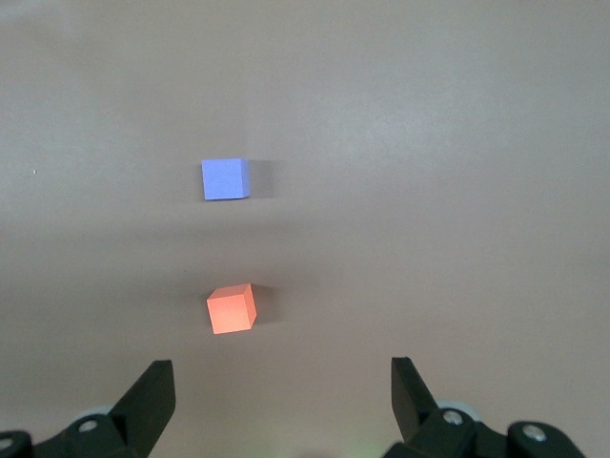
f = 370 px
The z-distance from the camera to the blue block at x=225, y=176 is 0.559 m.
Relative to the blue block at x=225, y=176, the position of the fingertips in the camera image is lower.
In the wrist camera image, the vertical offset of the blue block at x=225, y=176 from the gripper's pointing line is 0.096 m up.
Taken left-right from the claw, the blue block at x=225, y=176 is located 0.110 m left.
